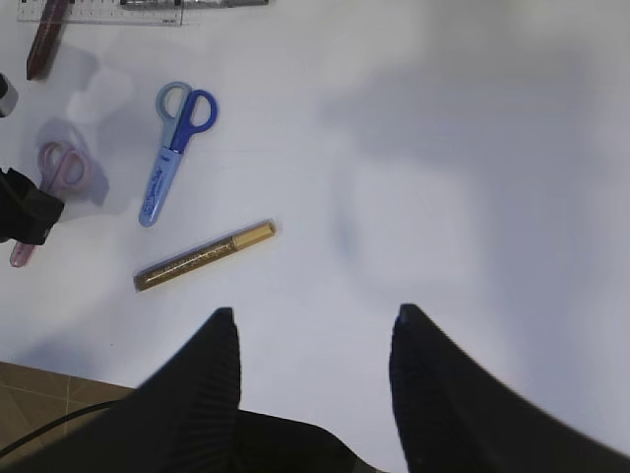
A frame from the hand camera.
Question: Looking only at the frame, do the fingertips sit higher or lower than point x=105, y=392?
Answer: higher

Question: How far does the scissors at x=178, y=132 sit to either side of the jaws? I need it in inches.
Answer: left: 4.1 in

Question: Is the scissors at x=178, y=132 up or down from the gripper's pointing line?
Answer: down

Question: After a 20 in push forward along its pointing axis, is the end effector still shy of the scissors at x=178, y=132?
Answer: no

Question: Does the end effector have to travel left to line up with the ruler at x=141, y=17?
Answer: yes

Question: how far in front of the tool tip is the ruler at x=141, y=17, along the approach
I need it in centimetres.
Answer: 35.0 cm

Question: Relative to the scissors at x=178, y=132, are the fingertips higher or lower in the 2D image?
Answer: lower

